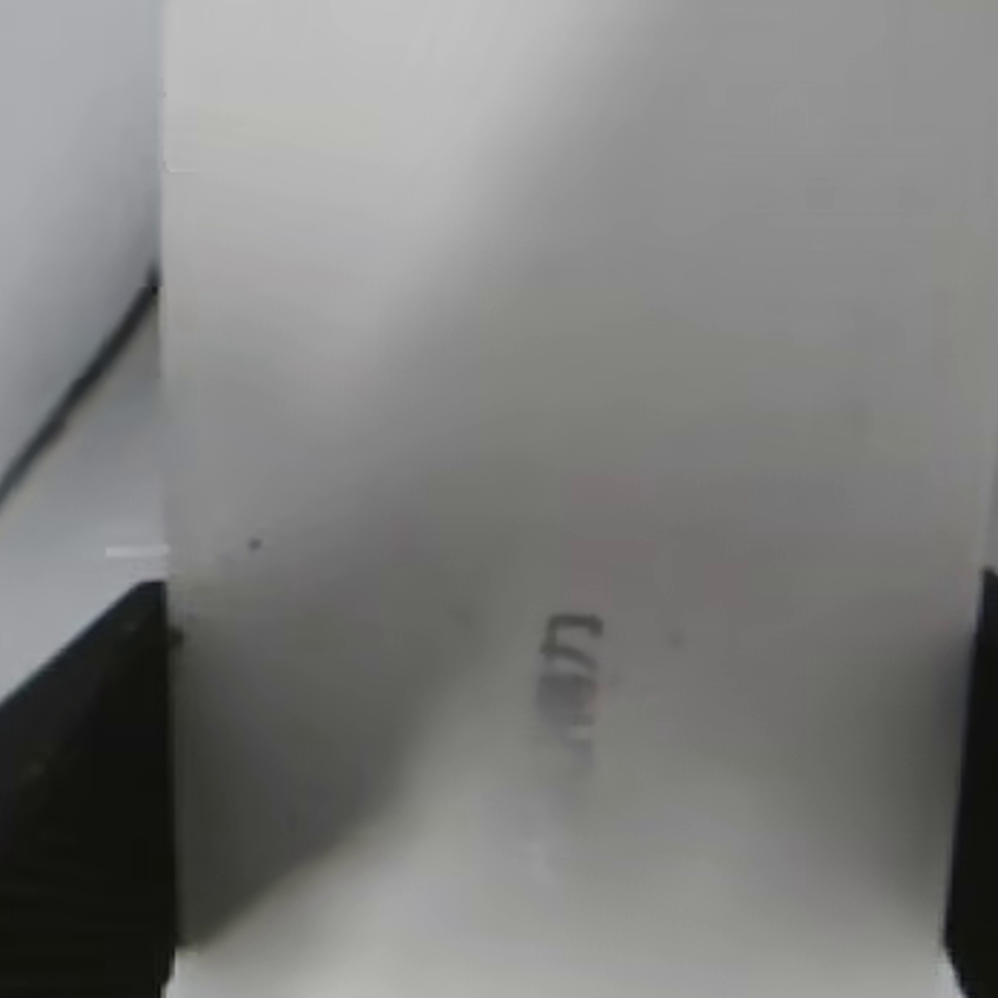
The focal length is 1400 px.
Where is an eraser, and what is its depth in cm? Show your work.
Location: (580, 397)
Endpoints: (174, 467), (991, 483)
Span in the image = √((991 − 174)² + (483 − 467)²) = 817 px
True span ≈ 6.0 cm
Distance = focal length × true span / span in the image = 1400 × 6.0 / 817 = 10.3 cm
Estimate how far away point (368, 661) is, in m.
0.105
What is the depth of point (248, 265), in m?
0.101
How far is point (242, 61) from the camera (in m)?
0.100
